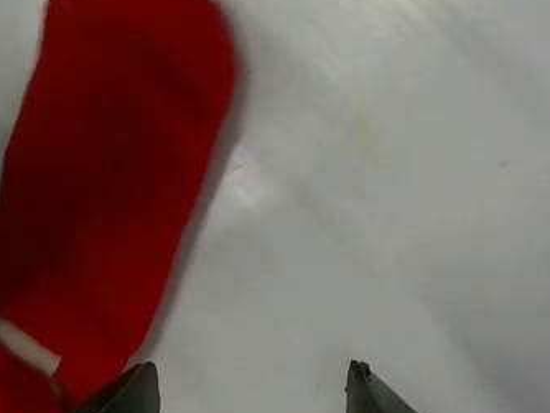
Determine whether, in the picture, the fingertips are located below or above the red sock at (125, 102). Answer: The fingertips appear below the red sock at (125, 102) in the picture.
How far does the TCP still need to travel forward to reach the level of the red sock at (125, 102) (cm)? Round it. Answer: Around 12 cm forward.
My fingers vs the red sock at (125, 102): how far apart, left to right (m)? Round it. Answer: It's 0.05 m left.
